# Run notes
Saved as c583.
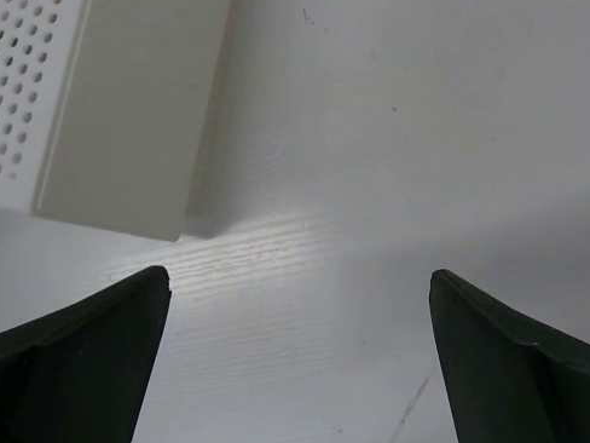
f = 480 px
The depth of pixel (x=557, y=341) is 8.7 cm.
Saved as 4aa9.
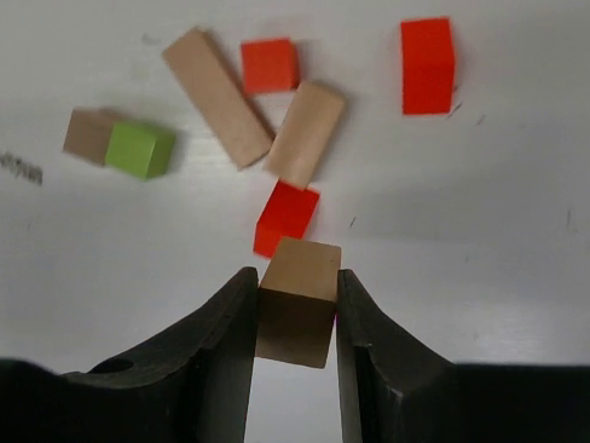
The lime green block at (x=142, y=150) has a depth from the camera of 25.5 cm.
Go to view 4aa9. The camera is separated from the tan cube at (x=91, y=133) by 25.8 cm.
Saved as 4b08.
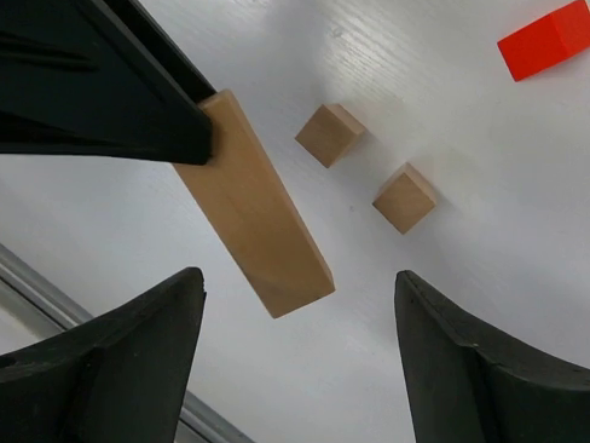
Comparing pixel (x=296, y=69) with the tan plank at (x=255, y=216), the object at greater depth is pixel (x=296, y=69).
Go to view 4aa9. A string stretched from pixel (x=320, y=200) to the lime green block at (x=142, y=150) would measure 10.0 cm.
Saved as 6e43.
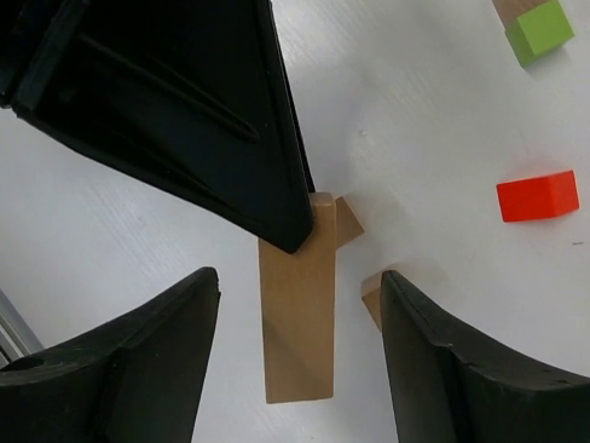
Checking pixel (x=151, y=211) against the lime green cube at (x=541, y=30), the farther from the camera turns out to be pixel (x=151, y=211).
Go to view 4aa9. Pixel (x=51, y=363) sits 32.4 cm from the camera.
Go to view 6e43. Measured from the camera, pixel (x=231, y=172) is 13.0 cm away.
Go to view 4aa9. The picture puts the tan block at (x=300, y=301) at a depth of 13.5 cm.
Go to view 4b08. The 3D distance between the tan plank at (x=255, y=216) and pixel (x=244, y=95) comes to 17.6 cm.
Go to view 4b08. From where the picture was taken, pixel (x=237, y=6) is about 29.3 cm away.
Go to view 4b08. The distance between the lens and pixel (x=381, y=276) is 31.1 cm.
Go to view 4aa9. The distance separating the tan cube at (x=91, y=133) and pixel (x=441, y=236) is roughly 19.9 cm.
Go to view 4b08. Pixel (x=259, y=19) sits 29.1 cm from the camera.
